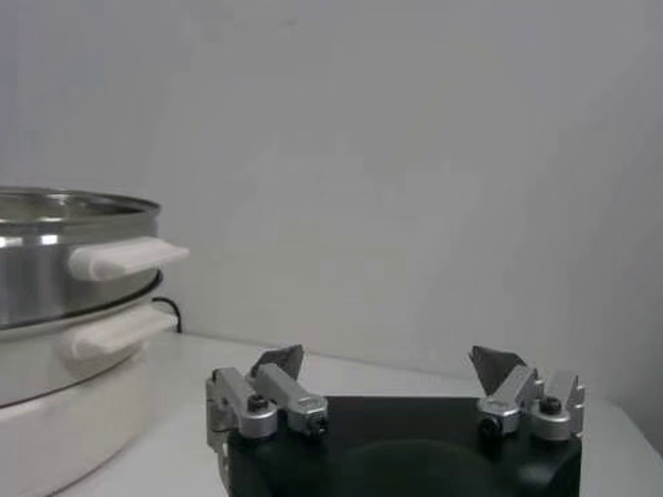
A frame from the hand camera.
[request] For point (96,223) and point (223,108), whose distance to the camera is larger?
[reply] That would be point (223,108).
[request] closer to camera: point (203,373) or point (174,212)?
[reply] Point (203,373) is nearer.
[request] Give the depth of point (401,185) relative to the camera.
[reply] About 23.2 inches from the camera.
[request] what is distance of point (525,173) to the camera
[reply] It's 21.4 inches away.
[request] Please tell me the depth of point (609,207) as seen from the camera.
[reply] It's roughly 20.6 inches from the lens.
[request] Now find how far point (609,207) is from point (96,223).
[reply] approx 21.8 inches
